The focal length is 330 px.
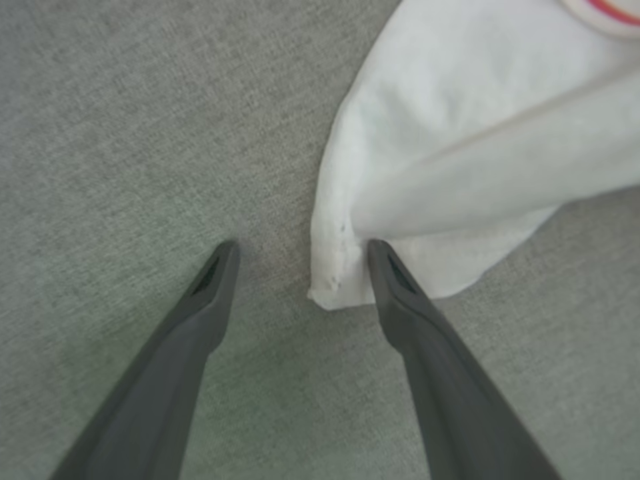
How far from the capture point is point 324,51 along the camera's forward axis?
85 millimetres

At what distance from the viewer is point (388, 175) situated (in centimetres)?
9.5

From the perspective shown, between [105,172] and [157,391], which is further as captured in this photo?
[105,172]

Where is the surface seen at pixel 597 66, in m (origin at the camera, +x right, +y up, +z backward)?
(0.080, 0.050, -0.095)

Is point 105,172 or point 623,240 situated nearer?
point 105,172

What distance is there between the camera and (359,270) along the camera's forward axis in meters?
0.10

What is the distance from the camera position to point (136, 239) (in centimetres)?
8.7

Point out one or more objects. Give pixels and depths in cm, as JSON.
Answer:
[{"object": "white cuff", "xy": [331, 287], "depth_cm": 9.6}]

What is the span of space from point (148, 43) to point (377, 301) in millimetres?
91

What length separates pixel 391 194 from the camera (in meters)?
0.09

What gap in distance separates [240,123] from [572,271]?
0.11 meters

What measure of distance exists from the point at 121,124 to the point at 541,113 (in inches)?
4.57

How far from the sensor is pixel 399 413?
109mm

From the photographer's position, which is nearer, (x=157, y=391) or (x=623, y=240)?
(x=157, y=391)

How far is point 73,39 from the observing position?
7.6 cm

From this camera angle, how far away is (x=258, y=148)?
0.284 ft

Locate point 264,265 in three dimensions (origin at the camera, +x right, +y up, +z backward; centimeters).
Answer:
(-1.6, -0.7, -9.3)

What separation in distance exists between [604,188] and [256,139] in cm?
10.4
